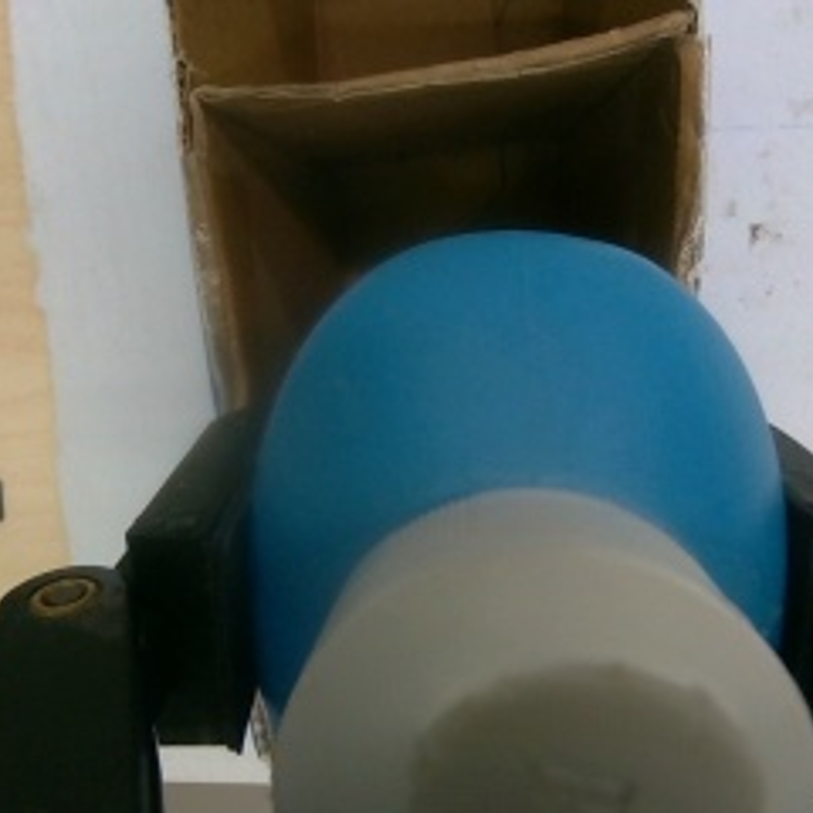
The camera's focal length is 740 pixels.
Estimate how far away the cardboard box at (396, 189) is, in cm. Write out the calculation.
Real size: about 9.9 cm
Edges: (191, 204), (698, 169)
Apparent size = sqrt((698 - 191)^2 + (204 - 169)^2) = 508 px
Depth = focal length * real size / apparent size = 740 * 9.9 / 508 = 14.4 cm
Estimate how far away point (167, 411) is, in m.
0.338
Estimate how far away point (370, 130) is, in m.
0.198
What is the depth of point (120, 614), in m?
0.067
